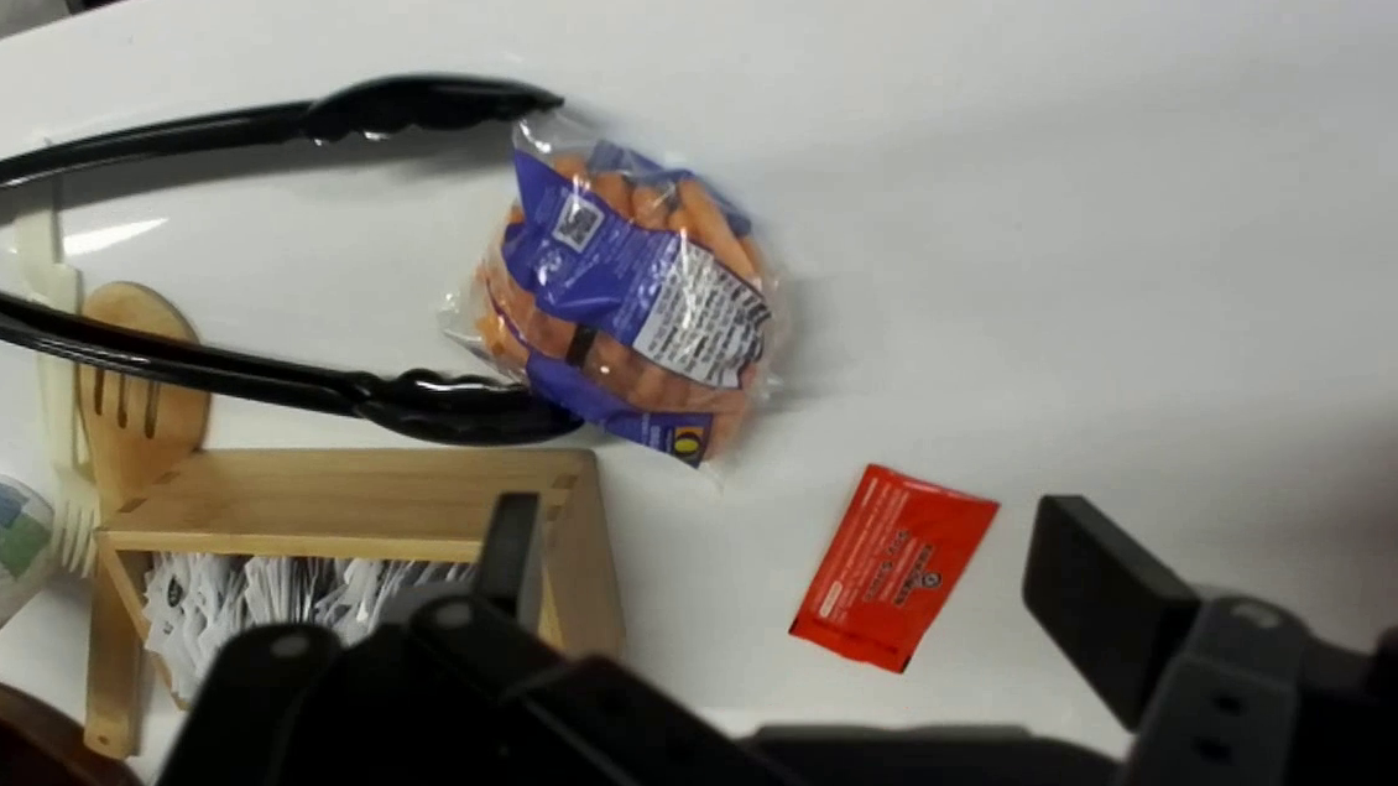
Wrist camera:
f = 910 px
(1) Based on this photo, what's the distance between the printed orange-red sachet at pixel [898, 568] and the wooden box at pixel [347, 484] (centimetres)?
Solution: Approximately 20.1cm
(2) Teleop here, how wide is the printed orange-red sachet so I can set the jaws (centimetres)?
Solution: Approximately 4.6cm
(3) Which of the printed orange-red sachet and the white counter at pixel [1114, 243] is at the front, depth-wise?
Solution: The white counter
